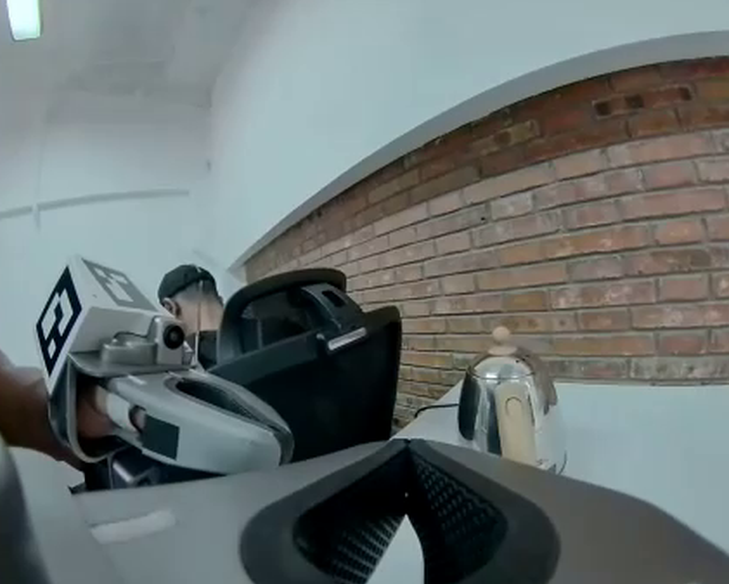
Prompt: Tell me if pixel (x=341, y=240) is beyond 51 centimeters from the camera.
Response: yes

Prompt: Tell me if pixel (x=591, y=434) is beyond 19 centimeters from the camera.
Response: yes

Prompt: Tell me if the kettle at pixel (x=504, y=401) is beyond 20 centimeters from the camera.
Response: yes

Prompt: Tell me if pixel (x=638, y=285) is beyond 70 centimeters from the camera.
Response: no

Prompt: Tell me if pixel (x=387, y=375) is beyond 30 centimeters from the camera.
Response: yes

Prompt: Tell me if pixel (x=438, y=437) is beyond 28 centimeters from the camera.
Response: yes

